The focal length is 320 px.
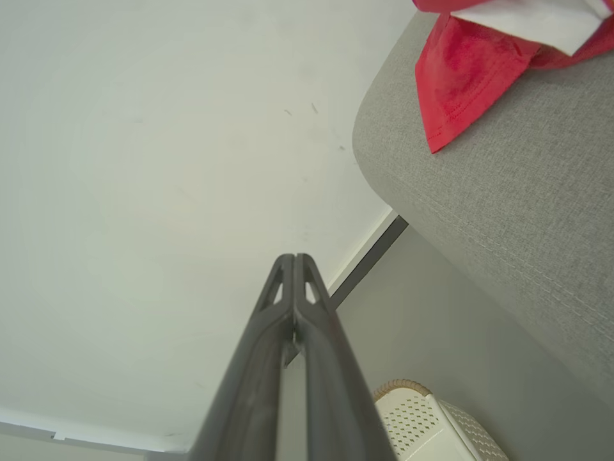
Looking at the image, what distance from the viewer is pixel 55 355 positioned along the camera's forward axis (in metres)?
0.752

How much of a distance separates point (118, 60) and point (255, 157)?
260mm

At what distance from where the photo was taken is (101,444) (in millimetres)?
852

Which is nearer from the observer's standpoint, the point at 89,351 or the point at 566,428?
the point at 566,428

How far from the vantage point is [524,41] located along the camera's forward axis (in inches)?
6.66

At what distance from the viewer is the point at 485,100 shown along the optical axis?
0.207 metres

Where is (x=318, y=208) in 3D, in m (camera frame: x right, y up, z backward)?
(0.023, 0.047, -0.663)

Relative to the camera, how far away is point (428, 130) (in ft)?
0.873

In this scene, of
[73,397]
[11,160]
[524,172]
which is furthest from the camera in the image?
[73,397]

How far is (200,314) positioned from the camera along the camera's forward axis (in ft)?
2.497

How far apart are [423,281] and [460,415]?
0.289m

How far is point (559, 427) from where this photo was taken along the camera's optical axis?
0.371 meters

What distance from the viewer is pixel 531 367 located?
423 millimetres

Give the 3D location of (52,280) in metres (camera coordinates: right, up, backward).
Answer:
(-0.542, -0.107, -0.644)

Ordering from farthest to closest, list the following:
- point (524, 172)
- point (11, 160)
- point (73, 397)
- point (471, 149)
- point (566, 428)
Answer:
point (73, 397), point (11, 160), point (566, 428), point (471, 149), point (524, 172)

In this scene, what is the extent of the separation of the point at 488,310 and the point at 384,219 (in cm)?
27.6

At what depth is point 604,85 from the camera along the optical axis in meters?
0.154

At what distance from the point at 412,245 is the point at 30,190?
758 mm

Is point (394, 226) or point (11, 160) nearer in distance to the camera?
point (11, 160)

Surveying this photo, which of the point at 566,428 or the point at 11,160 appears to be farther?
the point at 11,160

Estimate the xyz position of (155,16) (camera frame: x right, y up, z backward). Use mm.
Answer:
(-225, 317, -448)

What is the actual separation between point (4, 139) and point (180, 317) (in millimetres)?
490

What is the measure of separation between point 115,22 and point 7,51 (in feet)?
0.549
